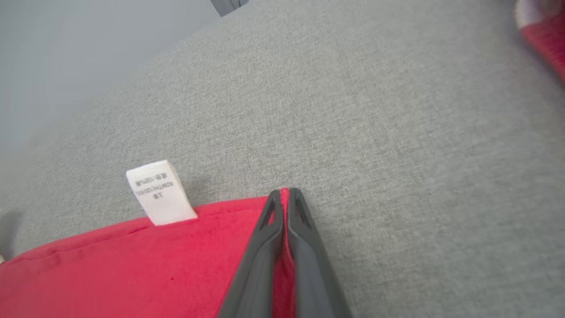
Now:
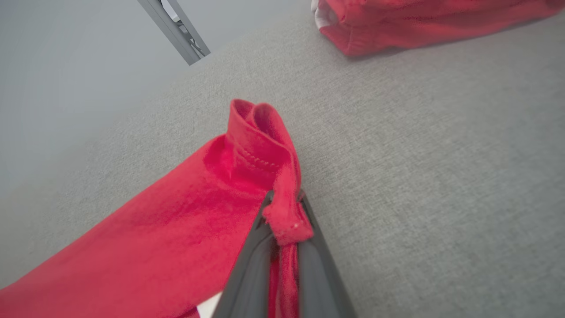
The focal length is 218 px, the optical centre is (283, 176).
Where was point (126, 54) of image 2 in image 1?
out of view
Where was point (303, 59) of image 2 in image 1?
[480, 93]
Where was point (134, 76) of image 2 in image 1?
[141, 12]
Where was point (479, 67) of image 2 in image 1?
out of view
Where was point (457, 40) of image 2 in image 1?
out of view
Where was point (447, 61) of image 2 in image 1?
out of view
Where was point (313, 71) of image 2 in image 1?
[516, 143]
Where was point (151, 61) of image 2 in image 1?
out of view
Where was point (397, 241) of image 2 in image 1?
out of view
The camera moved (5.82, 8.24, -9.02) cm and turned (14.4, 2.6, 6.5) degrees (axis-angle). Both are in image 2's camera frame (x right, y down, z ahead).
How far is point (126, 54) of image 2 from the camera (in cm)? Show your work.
Same point in image 1: out of view, so can't triangulate
Depth: about 52.6 cm
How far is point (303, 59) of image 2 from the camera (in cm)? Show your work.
Same point in image 1: (480, 93)
Lens distortion: too large to triangulate
Depth: about 18.9 cm
